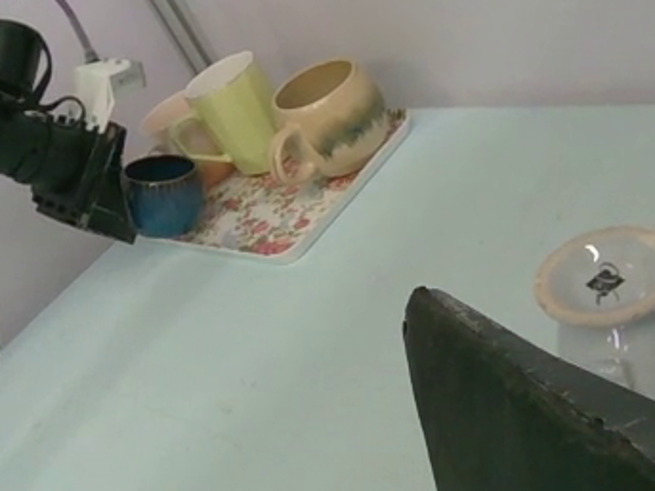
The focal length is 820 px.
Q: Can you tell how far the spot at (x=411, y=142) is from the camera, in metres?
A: 0.786 metres.
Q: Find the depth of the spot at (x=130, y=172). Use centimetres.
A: 79.8 centimetres.
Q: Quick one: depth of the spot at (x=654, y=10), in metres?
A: 0.614 metres.
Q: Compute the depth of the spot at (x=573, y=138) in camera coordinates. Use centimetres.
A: 67.2 centimetres.
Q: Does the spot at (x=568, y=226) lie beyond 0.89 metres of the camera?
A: No.
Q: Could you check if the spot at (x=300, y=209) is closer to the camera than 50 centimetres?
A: No.
